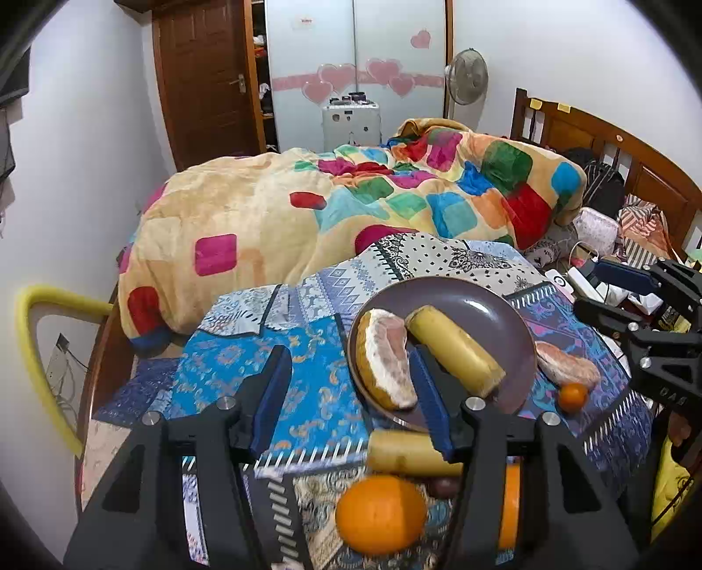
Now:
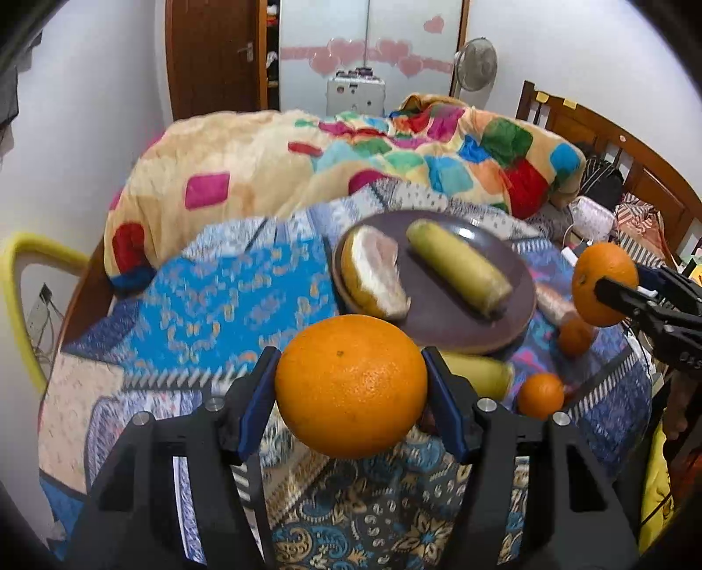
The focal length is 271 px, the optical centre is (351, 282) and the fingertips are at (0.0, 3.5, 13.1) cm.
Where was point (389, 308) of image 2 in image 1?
[401, 402]
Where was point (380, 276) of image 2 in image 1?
[392, 372]
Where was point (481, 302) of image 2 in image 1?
[477, 389]
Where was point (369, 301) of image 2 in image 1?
[384, 397]
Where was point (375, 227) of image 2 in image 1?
[384, 309]
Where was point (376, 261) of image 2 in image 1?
[388, 356]
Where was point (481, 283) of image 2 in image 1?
[477, 373]
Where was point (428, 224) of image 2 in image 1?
[432, 312]
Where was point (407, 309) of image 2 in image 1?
[416, 400]
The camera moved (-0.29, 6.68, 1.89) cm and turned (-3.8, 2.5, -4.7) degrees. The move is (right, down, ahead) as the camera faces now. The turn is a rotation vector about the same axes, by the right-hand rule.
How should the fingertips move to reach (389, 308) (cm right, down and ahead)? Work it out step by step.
In image 1: (401, 402)
Lens distortion: too large to triangulate
Depth by eye: about 19.1 cm
Right of the camera = (x - centre x) * depth / focal length = (389 - 351) * 19.1 / 271 = 2.7 cm
Down from the camera = (y - centre y) * depth / focal length = (308 - 282) * 19.1 / 271 = 1.8 cm
From the fingertips = (right, down, depth) - fingertips = (2.7, 1.8, 19.1) - (0.0, 3.5, 13.1) = (2.7, -1.7, 6.0) cm
Between the fingers? no
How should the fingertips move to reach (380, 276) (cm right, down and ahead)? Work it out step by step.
In image 1: (392, 372)
Lens distortion: small
Without the rotation = (392, 372) rotated by (3.8, -2.5, 4.7) degrees = (373, 355)
Parallax in y = 355 - 276 = 79 px
Pixels from centre = 355 - 282 = 73 px
Depth = (focal length * move down - pixels from centre * move ahead) / parallax = (271 * 6.68 - 73 * 1.89) / 79 = (1810.28 - 137.97) / 79 = 1672.31 / 79 = 21.2 cm
Right of the camera = (x - centre x) * depth / focal length = (380 - 351) * 21.2 / 271 = 2.3 cm
Down from the camera = (y - centre y) * depth / focal length = (276 - 282) * 21.2 / 271 = -0.5 cm
From the fingertips = (right, down, depth) - fingertips = (2.3, -0.5, 21.2) - (0.0, 3.5, 13.1) = (2.3, -4.0, 8.1) cm
Between the fingers? no
